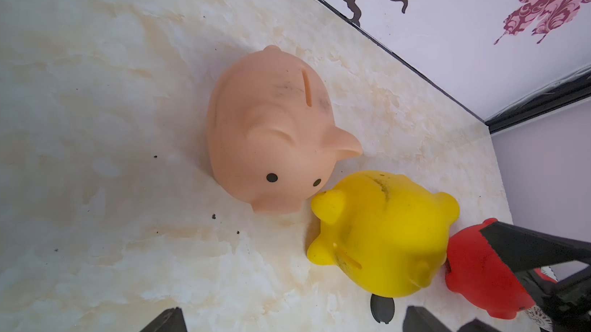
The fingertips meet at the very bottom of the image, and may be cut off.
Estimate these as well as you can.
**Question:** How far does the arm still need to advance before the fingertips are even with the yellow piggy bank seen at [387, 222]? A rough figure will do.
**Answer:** 0.09 meters

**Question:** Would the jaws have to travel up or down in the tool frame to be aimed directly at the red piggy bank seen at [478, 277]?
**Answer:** down

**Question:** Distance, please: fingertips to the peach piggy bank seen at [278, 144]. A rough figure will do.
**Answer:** 0.09 meters

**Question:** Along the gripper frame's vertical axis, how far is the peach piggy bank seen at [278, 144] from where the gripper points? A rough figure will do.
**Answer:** up 0.04 meters

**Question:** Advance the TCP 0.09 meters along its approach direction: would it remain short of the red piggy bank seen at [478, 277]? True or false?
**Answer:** true

